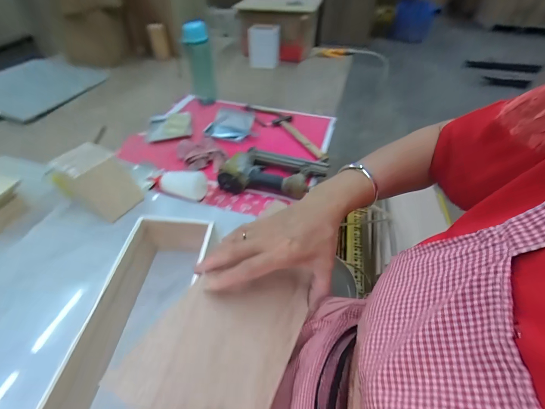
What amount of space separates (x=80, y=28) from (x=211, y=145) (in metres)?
1.00

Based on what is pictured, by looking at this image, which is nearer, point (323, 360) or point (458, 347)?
point (458, 347)

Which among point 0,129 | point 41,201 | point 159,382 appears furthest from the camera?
point 0,129

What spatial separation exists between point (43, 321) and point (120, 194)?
0.25 metres

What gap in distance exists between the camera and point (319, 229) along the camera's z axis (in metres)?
0.30

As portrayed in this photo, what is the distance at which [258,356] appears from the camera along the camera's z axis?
0.26 metres

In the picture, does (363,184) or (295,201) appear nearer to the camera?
(363,184)

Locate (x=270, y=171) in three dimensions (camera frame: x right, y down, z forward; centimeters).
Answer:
(-0.6, -8.1, 65.3)

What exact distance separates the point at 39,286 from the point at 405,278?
1.851ft

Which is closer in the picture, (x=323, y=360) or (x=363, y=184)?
(x=363, y=184)

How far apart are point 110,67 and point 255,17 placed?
2.562 feet

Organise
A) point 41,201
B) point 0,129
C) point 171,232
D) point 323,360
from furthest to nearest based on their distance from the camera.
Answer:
point 0,129 > point 41,201 > point 171,232 > point 323,360

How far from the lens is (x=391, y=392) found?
18.3 cm

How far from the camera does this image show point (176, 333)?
0.25 meters

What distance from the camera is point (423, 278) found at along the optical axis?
0.737 feet

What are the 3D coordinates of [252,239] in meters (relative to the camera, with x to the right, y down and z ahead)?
(-0.023, 0.041, 0.310)

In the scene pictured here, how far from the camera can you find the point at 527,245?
0.570 feet

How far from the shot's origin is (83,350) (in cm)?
38.2

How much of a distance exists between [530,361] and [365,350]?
108 millimetres

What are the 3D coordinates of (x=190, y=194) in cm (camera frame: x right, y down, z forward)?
(-18.5, -2.2, 59.4)

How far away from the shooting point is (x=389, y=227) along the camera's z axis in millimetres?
700

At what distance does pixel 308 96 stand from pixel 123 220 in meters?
1.22

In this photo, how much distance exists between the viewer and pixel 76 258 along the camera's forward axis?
0.48m
